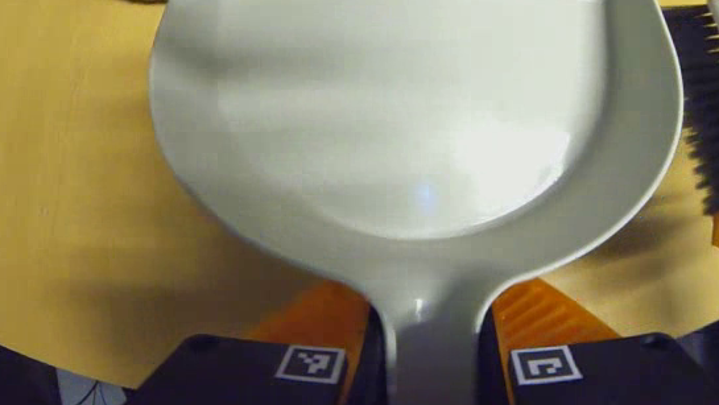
Prompt: How far off is the point at 442,23 from the dustpan at pixel 409,87 (inches)? Use a full sentence.
Response: Measured in 3D, the distance from the dustpan at pixel 409,87 to the point at 442,23 is 1.2 inches.

Prompt: Report the depth value at the dustpan at pixel 409,87. (Unit: inches) Use a full sentence.
Response: The image puts the dustpan at pixel 409,87 at a depth of 5.7 inches.

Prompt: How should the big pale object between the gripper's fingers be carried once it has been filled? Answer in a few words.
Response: Held firmly and kept level

Prompt: Estimate the camera's range to the point at 500,247. (Unit: inches) Use a full sentence.
Response: The camera's distance to the point at 500,247 comes out to 5.1 inches.

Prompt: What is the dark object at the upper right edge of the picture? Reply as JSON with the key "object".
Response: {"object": "brush"}

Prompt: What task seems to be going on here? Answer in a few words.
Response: Sweeping up with a dustpan

